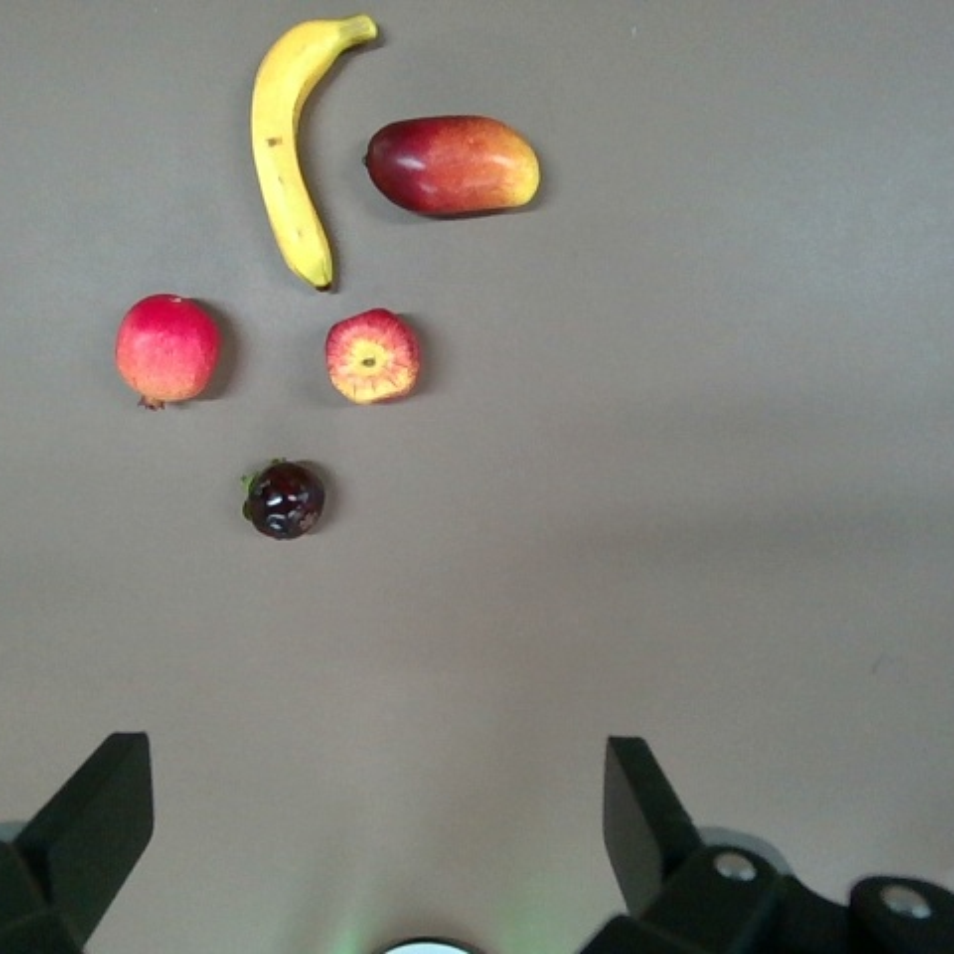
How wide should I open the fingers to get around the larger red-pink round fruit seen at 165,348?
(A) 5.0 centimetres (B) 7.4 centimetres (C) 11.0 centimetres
B
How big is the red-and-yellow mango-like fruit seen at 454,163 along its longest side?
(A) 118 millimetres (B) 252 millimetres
A
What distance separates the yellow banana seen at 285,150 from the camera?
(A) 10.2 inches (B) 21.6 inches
B
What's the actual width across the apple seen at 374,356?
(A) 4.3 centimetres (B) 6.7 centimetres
B
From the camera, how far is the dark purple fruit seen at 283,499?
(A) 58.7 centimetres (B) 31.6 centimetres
A
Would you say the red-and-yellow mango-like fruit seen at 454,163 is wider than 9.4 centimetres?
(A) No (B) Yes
A
